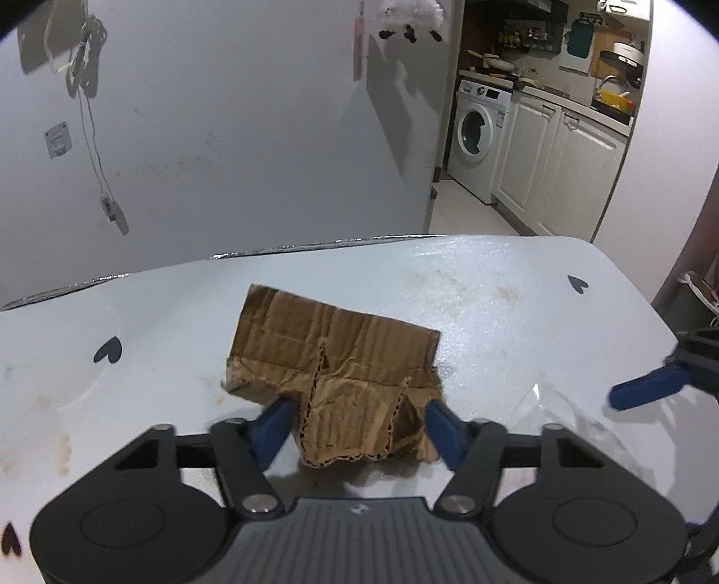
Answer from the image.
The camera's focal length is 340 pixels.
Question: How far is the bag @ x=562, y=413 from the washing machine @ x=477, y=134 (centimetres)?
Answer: My estimate is 233.0 centimetres.

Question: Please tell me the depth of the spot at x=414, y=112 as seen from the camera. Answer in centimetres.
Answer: It's roughly 46.6 centimetres from the lens.

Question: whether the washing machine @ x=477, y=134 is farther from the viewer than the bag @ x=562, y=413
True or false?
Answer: True.

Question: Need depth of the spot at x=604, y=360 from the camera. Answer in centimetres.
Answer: Close to 21.8 centimetres.

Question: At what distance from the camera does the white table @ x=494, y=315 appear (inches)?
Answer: The camera is 9.7 inches from the white table @ x=494, y=315.

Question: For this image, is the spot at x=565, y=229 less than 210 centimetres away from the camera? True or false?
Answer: True.

